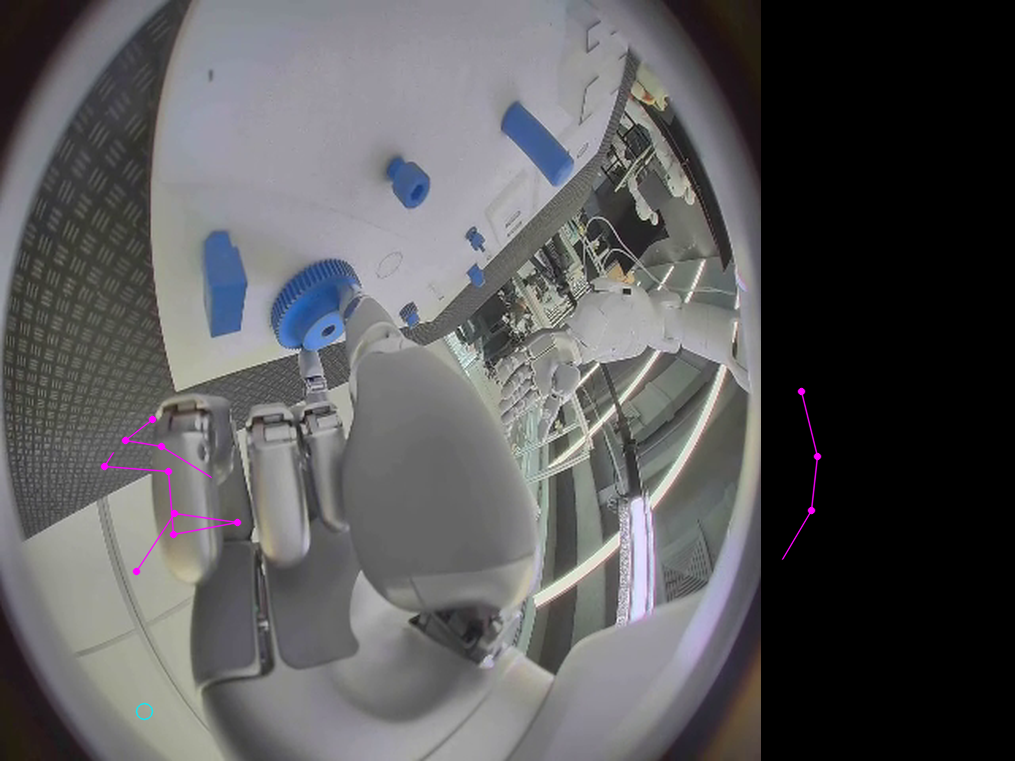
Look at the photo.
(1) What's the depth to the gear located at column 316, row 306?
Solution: 0.114 meters
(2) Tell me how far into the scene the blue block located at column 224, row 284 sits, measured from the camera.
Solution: 0.052 meters
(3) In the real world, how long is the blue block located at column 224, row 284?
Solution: 0.030 meters
